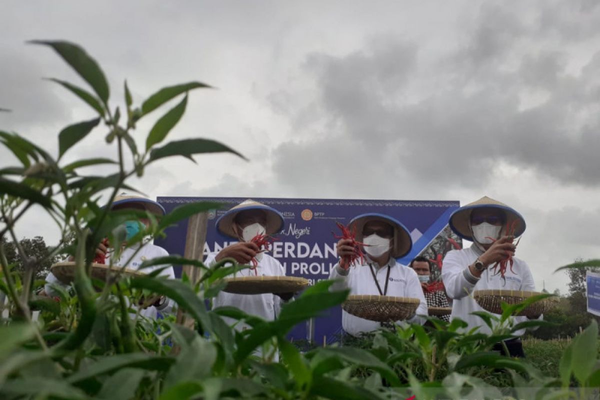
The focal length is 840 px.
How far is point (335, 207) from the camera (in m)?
6.92
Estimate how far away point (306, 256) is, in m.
6.68
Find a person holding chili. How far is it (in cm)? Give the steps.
Position in the image: (376, 267)
Edge pixels: (375, 329), (377, 214)
Span in pixels = √((377 - 375)² + (329 - 214)²) = 115 px
Physical span ≈ 66.4 cm
Depth = focal length × physical span / span in pixels = 840 × 66.4 / 115 = 485.0 cm
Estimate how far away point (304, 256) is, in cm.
668.0
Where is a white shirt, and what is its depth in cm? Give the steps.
Position in the image: (135, 265)
Edge pixels: (46, 276), (174, 273)
Span in pixels = √((174 - 46)² + (276 - 273)²) = 128 px
Physical span ≈ 66.8 cm
Depth = focal length × physical span / span in pixels = 840 × 66.8 / 128 = 438.4 cm
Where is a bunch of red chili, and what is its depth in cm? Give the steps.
Position in the image: (509, 257)
Edge pixels: (501, 277), (513, 220)
Span in pixels = √((513 - 501)² + (277 - 220)²) = 58 px
Physical span ≈ 28.8 cm
Depth = focal length × physical span / span in pixels = 840 × 28.8 / 58 = 417.1 cm
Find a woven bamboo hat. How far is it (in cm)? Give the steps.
Position in the image: (483, 202)
Edge pixels: (450, 219), (521, 214)
Span in pixels = √((521 - 450)² + (219 - 214)²) = 71 px
Physical span ≈ 39.7 cm
Depth = focal length × physical span / span in pixels = 840 × 39.7 / 71 = 469.7 cm
